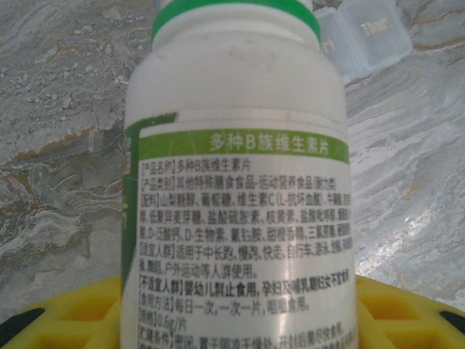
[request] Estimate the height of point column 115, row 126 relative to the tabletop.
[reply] Roughly 0 millimetres
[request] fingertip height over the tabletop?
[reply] Roughly 65 millimetres
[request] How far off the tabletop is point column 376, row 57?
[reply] Roughly 22 millimetres
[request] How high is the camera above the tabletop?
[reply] Roughly 160 millimetres
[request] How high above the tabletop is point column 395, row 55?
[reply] Roughly 21 millimetres
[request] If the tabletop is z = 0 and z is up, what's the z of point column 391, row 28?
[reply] Roughly 21 millimetres
